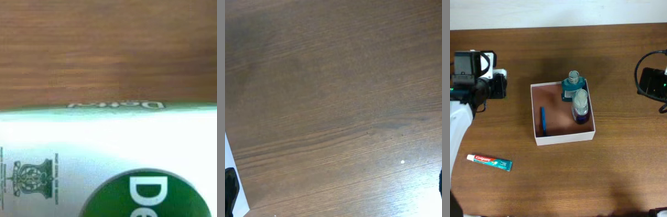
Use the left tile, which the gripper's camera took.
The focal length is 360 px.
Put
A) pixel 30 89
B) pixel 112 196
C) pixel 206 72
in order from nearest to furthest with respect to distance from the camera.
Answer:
pixel 112 196 < pixel 30 89 < pixel 206 72

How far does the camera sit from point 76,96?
0.877ft

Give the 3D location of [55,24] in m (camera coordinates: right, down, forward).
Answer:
(-0.040, -0.064, 0.277)

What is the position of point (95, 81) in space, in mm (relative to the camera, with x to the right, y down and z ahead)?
(-10, -21, 272)

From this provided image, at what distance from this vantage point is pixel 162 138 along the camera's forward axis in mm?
70

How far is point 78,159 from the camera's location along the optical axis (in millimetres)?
70

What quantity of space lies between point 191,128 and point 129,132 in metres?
0.01

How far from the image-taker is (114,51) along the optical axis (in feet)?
0.91

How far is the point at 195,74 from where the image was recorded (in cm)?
28.3

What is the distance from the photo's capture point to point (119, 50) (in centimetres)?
27.9

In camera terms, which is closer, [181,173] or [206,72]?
[181,173]

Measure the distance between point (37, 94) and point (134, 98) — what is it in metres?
0.07

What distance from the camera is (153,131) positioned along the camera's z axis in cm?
7.0

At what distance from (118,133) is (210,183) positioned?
0.82 inches

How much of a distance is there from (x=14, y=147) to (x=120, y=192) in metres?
0.02

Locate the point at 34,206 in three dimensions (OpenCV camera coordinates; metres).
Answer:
(-0.014, 0.019, 0.070)

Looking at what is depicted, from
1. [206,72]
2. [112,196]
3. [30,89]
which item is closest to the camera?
[112,196]

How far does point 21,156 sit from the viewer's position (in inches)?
2.76

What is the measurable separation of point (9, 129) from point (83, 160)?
16 millimetres

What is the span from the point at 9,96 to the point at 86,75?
0.191 feet

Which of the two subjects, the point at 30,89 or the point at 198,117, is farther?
the point at 30,89

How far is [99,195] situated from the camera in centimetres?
7.0
